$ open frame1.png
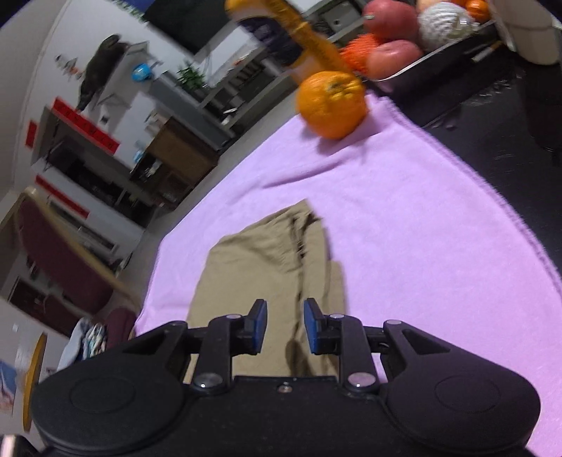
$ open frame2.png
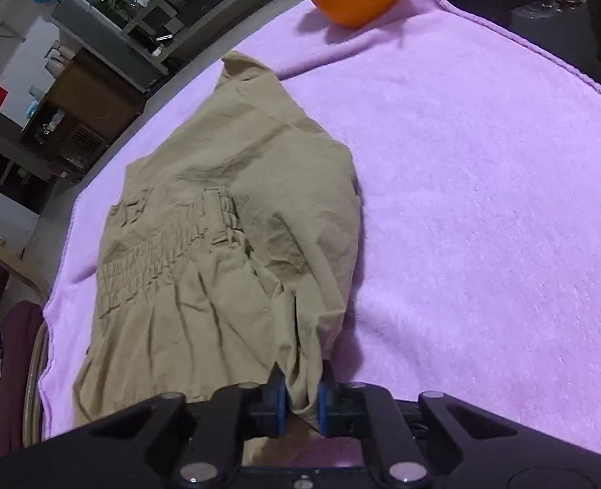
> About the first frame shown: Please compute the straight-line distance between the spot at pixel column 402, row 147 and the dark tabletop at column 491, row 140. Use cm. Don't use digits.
nine centimetres
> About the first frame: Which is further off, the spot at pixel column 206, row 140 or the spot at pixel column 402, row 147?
the spot at pixel column 206, row 140
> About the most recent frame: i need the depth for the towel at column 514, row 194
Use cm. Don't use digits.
sixteen centimetres
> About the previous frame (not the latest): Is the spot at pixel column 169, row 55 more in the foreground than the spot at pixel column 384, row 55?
no
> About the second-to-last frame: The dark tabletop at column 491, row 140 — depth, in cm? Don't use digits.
sixteen centimetres
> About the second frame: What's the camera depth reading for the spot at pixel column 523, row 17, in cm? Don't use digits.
twenty-one centimetres
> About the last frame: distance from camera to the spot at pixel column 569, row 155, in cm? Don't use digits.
fifteen centimetres
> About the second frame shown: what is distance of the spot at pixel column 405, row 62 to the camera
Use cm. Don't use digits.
twenty-five centimetres
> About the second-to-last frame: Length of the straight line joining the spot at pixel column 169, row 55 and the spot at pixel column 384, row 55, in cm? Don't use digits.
two hundred thirty centimetres
